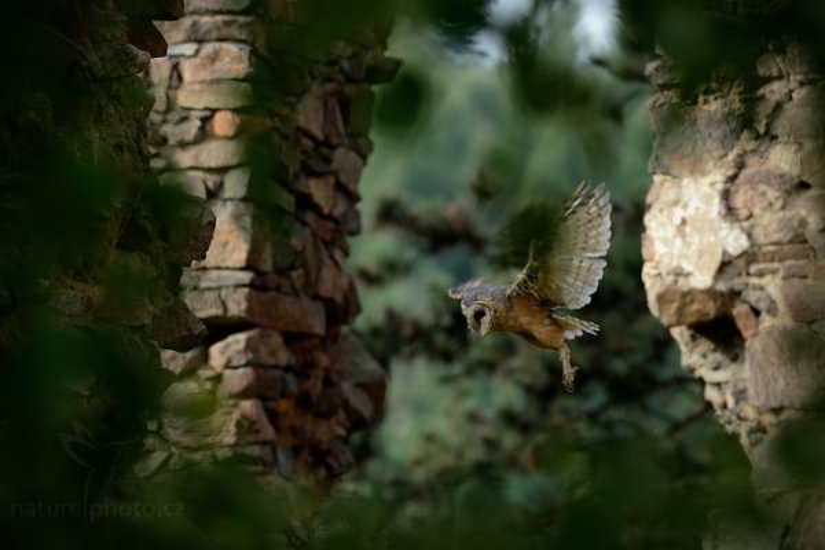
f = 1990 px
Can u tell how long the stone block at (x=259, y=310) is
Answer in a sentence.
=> My estimate is 0.34 meters.
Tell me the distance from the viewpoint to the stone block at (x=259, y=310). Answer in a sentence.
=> It's 4.74 meters away.
